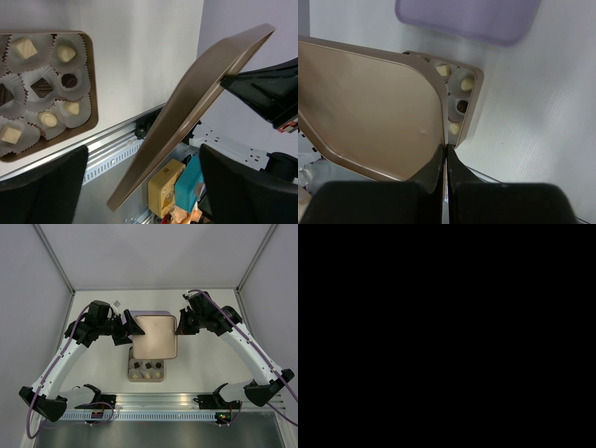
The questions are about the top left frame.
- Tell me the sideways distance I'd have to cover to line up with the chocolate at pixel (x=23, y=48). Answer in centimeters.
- 18.2 cm to the left.
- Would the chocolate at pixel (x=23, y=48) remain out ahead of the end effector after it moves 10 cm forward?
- Yes.
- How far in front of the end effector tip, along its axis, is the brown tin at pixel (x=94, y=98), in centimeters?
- 19.9 cm.
